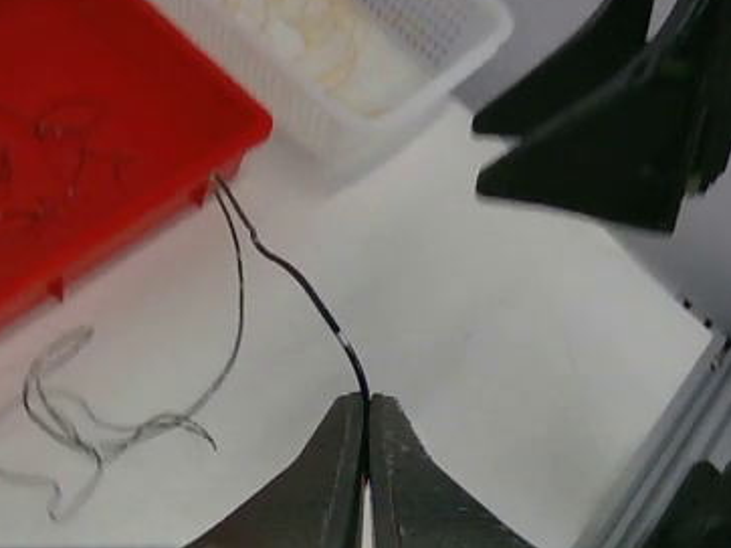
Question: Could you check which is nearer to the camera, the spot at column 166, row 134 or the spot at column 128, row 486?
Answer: spot at column 128, row 486

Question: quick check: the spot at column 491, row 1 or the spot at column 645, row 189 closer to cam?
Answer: spot at column 645, row 189

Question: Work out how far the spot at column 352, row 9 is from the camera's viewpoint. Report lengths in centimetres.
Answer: 87.5

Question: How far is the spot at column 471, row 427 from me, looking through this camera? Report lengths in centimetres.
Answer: 66.7

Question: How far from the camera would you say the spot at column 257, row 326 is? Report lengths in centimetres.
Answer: 64.6

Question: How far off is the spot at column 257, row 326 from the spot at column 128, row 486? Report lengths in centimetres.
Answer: 16.4

